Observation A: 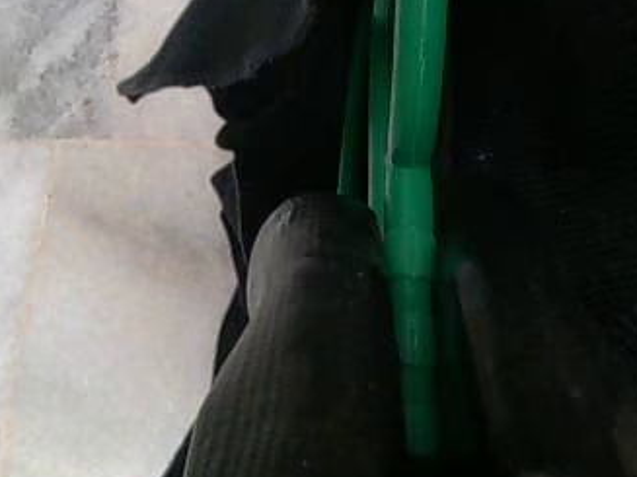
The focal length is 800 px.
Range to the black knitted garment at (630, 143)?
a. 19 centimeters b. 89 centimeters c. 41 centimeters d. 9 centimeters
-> d. 9 centimeters
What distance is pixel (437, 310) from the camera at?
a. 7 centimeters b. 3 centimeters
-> a. 7 centimeters
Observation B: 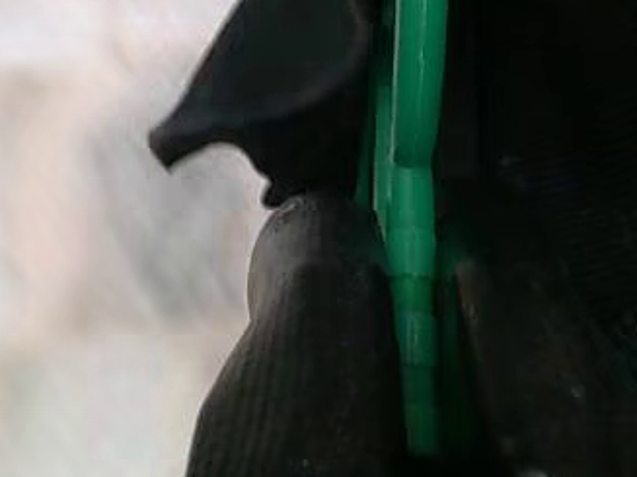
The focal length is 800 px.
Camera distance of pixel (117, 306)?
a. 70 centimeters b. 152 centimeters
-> a. 70 centimeters
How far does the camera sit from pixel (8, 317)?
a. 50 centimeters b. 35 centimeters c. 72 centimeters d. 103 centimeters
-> c. 72 centimeters
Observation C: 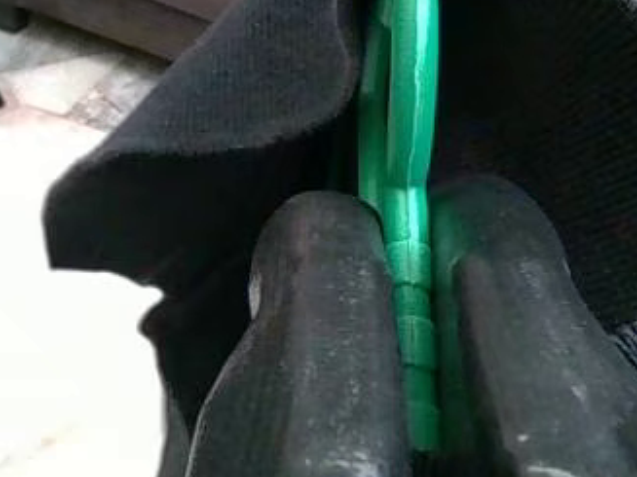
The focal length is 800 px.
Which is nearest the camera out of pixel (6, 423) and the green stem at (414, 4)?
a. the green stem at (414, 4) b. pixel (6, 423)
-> a. the green stem at (414, 4)
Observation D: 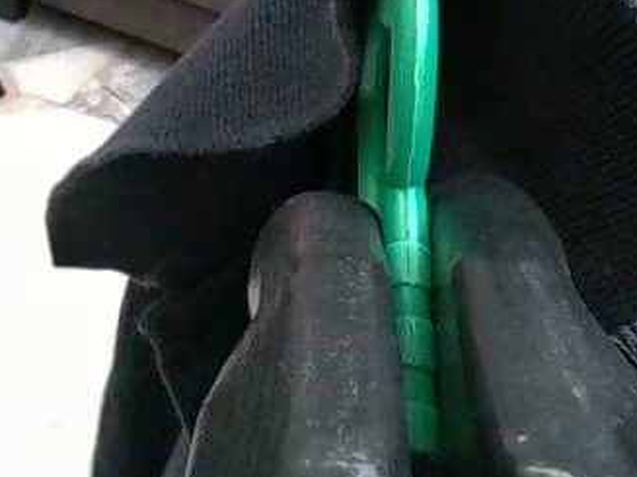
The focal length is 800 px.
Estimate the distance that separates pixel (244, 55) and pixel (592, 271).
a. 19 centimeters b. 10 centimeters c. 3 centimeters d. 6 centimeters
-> d. 6 centimeters
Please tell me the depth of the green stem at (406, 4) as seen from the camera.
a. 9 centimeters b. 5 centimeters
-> a. 9 centimeters
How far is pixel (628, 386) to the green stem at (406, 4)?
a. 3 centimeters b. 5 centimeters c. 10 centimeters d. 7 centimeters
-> b. 5 centimeters
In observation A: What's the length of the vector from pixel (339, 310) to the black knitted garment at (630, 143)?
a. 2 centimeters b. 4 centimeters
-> b. 4 centimeters
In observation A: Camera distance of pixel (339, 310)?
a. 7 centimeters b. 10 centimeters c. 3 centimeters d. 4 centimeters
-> a. 7 centimeters
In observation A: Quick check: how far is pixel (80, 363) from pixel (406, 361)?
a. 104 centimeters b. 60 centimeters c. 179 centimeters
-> b. 60 centimeters
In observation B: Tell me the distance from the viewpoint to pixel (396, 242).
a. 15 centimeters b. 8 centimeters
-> b. 8 centimeters
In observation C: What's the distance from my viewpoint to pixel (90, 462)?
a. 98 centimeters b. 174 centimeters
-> a. 98 centimeters
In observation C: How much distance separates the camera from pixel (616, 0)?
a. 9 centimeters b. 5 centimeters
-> a. 9 centimeters
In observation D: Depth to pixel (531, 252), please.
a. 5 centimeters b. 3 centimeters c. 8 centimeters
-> c. 8 centimeters
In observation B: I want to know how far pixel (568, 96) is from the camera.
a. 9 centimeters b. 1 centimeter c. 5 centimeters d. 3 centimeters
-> a. 9 centimeters
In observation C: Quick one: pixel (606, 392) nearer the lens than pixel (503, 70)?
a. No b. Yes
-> b. Yes
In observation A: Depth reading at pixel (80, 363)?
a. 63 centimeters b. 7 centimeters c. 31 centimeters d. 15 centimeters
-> a. 63 centimeters
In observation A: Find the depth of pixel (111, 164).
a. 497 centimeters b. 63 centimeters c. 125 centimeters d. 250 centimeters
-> b. 63 centimeters
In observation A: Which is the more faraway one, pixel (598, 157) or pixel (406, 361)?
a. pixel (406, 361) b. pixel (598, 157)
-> b. pixel (598, 157)
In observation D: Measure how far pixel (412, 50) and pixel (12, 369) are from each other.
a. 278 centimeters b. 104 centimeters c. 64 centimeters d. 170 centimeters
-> b. 104 centimeters
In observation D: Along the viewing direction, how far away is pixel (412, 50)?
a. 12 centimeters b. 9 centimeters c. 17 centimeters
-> b. 9 centimeters
